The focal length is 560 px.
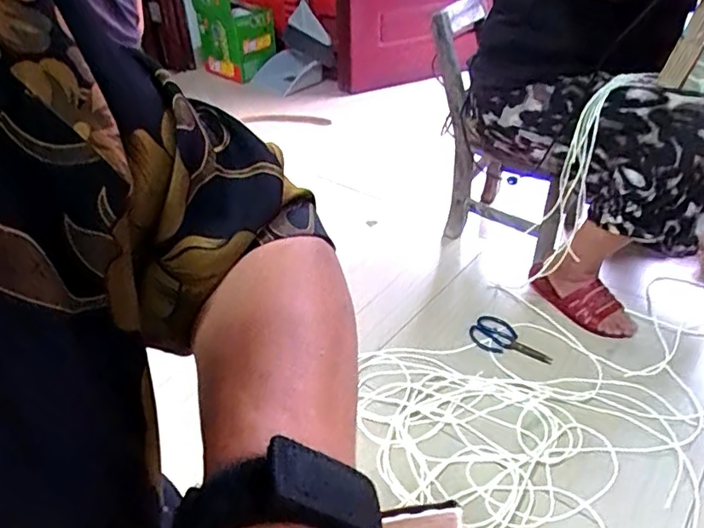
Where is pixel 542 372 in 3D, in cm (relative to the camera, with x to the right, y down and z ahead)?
(38.1, 21.7, 113.0)

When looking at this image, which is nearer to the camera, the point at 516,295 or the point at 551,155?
the point at 551,155

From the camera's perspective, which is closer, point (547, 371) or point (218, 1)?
point (547, 371)

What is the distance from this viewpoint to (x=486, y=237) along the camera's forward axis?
1462 mm

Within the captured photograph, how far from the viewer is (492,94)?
1.206 metres

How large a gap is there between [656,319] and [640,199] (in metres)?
0.382

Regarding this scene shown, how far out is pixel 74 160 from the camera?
0.189 m

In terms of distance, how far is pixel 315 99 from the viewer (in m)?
2.554

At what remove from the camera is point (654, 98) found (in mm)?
1005

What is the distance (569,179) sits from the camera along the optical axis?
3.583ft

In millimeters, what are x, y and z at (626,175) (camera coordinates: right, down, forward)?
(481, -155, 992)

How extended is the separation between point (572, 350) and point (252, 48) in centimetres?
197.2

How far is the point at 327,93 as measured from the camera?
8.156 feet

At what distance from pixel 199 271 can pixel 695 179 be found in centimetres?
91.7

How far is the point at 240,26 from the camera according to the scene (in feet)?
8.032

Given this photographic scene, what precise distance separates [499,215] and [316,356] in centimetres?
124.4

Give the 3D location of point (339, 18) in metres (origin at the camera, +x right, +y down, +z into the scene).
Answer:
(-0.049, -0.981, 2.254)

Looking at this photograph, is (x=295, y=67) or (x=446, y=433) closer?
(x=446, y=433)

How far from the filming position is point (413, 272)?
59.12 inches

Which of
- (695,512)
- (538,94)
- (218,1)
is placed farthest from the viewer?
(218,1)

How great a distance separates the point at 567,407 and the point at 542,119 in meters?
0.549

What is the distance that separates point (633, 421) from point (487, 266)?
564 millimetres

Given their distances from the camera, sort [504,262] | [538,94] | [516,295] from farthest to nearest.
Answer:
[504,262]
[516,295]
[538,94]
